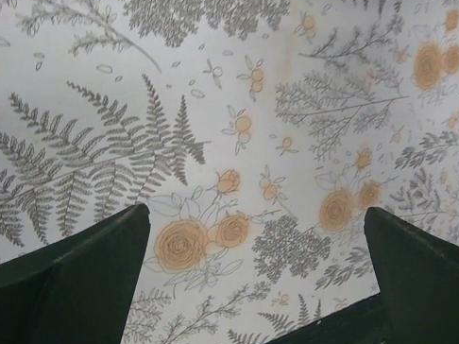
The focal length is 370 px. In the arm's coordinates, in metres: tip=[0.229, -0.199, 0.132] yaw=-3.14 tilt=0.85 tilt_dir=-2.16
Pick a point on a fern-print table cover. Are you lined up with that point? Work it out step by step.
Fern-print table cover: pixel (262, 91)
Going straight down, the gripper lands at: (161, 166)
Error right in the image ≈ 0.076 m
Error up in the image ≈ 0.050 m
Image right, in the arm's axes = (cos(yaw), sin(yaw)) = (cos(-3.14), sin(-3.14)) = (-1.000, -0.002)
Image up, in the arm's axes = (-sin(yaw), cos(yaw)) = (0.002, -1.000)
Move = error right × image right + error up × image up = 0.076 × (-1.000, -0.002) + 0.050 × (0.002, -1.000) = (-0.076, -0.050) m
New position = tip + move = (0.229, -0.199) + (-0.076, -0.050) = (0.153, -0.249) m
Length of the move = √((-0.076)² + (-0.050)²) = 0.091 m
Lined up (within 0.02 m)? 0.091 ≥ 0.02, so no
